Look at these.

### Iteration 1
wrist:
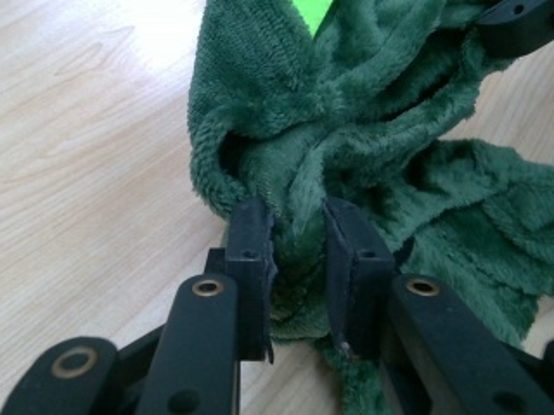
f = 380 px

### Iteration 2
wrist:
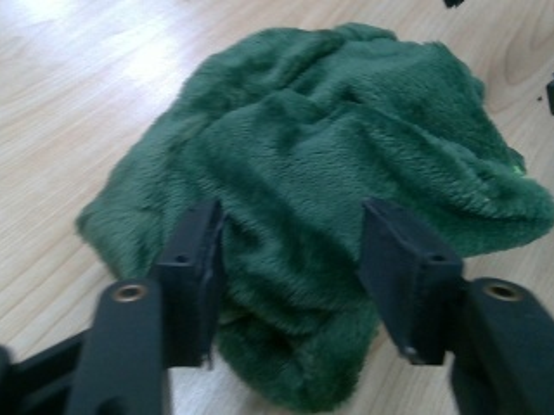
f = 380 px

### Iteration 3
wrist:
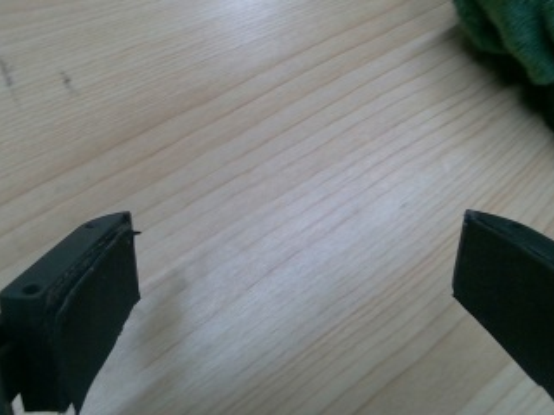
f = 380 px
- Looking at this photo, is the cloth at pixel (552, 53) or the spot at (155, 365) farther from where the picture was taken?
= cloth at pixel (552, 53)
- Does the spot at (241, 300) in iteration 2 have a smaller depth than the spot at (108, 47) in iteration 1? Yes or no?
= Yes
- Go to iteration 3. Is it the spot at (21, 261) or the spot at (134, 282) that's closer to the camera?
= spot at (134, 282)
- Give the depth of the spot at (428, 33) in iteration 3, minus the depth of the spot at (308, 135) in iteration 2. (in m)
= 0.063
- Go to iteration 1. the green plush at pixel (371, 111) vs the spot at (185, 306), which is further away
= green plush at pixel (371, 111)
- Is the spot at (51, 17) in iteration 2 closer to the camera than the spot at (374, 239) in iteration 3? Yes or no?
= No
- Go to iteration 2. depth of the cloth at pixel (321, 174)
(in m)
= 0.113
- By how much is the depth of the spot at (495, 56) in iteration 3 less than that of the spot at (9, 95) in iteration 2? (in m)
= 0.029
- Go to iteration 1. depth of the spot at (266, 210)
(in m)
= 0.096
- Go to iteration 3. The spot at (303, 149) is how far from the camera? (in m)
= 0.148
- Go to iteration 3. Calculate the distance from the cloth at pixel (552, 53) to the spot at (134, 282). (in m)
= 0.172
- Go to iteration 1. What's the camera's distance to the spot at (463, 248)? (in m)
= 0.160
